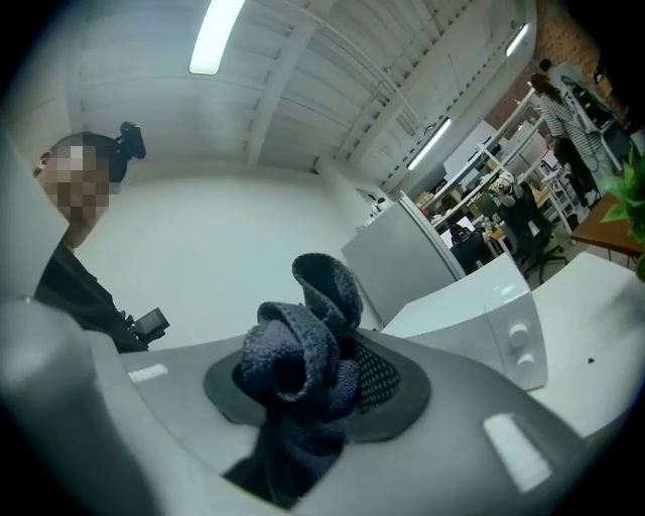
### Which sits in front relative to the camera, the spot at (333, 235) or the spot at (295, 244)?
The spot at (295, 244) sits closer.

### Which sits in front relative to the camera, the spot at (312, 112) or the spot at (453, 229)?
The spot at (312, 112) sits closer.

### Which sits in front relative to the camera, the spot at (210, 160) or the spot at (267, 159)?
The spot at (210, 160) sits closer.

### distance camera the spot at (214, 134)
Around 0.99 meters.

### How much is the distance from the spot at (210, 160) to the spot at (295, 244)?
Just about 1.20 meters.

